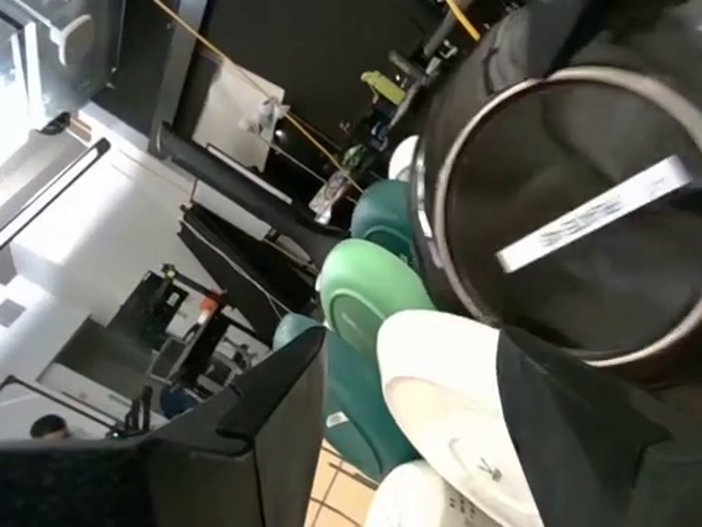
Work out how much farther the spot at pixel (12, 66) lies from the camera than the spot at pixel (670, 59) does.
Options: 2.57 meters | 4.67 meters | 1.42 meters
2.57 meters
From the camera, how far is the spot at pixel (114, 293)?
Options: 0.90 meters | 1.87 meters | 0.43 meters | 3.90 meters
3.90 meters
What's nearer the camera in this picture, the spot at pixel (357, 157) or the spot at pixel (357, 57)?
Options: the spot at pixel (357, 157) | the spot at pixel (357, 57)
the spot at pixel (357, 157)
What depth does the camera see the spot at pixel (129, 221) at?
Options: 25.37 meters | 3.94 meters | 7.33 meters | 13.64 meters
3.94 meters
